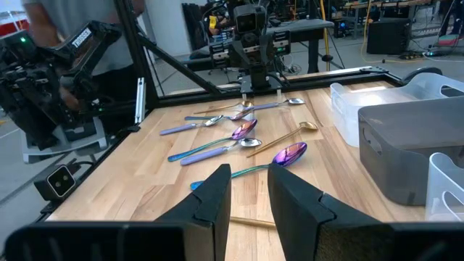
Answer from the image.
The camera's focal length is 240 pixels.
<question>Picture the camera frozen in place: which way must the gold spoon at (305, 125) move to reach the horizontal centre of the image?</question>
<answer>Left.</answer>
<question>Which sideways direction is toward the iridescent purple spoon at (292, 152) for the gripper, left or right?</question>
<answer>Right.</answer>
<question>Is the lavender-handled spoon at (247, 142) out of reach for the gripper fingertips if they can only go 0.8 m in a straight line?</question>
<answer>No.</answer>
